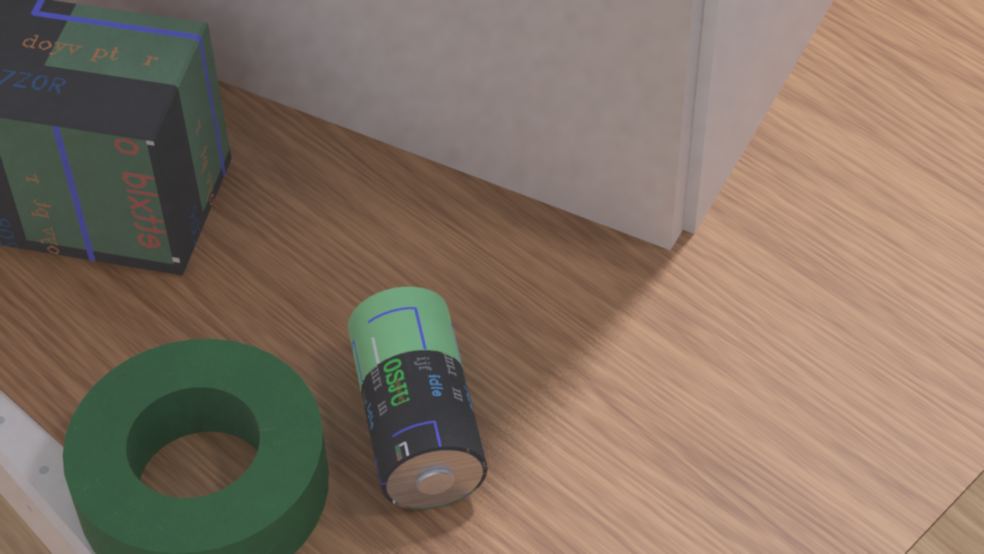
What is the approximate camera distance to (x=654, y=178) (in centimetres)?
49.9

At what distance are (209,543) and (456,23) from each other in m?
0.15

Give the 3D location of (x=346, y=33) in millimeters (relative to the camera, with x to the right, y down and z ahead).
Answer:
(-40, -66, 517)

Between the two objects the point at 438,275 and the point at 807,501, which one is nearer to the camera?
the point at 807,501

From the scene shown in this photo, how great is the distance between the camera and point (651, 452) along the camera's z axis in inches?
18.69

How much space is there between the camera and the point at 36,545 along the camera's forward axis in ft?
4.29

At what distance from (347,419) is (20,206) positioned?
10.6cm

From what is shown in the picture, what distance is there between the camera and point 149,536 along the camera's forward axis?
439 millimetres

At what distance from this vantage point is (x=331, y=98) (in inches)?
21.28

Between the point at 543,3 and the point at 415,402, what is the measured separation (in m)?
0.10

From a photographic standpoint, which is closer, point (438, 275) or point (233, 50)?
point (438, 275)

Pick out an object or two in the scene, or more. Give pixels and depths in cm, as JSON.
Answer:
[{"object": "battery", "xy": [416, 398], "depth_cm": 45.4}]

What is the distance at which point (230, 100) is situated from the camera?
1.821 feet

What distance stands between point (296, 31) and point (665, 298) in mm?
126

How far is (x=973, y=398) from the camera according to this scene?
484mm

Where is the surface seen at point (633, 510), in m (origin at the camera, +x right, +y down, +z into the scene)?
(0.034, 0.057, 0.464)

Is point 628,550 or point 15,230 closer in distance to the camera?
point 628,550

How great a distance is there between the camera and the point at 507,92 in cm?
50.2
